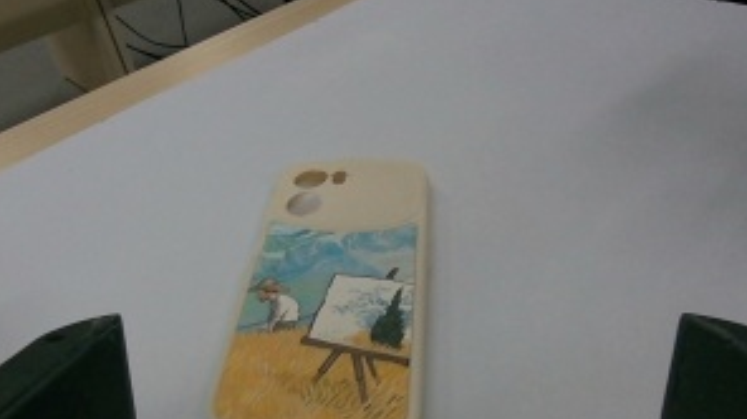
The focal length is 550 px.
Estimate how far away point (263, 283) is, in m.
0.245
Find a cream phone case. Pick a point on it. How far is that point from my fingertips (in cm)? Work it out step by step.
Where the fingertips would meet: pixel (399, 329), depth ≈ 11.4 cm
Cream phone case: pixel (321, 372), depth ≈ 21.1 cm
Ahead = object depth − fingertip depth = 21.1 − 11.4 = 9.7 cm
Right of the fingertips ≈ -2.2 cm
Down from the fingertips ≈ 2.3 cm
Straight-line distance = √(ahead² + right² + down²) = √(9.7² + (-2.2)² + 2.3²) = 10.2 cm
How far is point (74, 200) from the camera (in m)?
0.321
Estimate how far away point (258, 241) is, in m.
0.266
